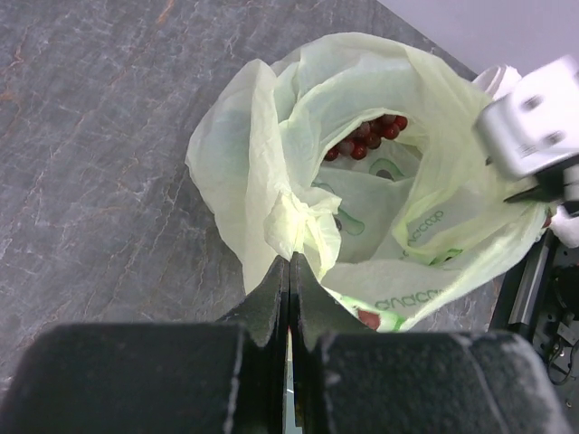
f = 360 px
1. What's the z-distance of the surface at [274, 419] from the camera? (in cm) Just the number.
7.1
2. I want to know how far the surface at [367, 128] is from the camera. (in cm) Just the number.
40.1
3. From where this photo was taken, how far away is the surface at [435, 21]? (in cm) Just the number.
56.4
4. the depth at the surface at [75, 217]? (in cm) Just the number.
32.9
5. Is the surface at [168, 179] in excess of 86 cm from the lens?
no
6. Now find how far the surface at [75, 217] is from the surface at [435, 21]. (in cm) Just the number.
58.4
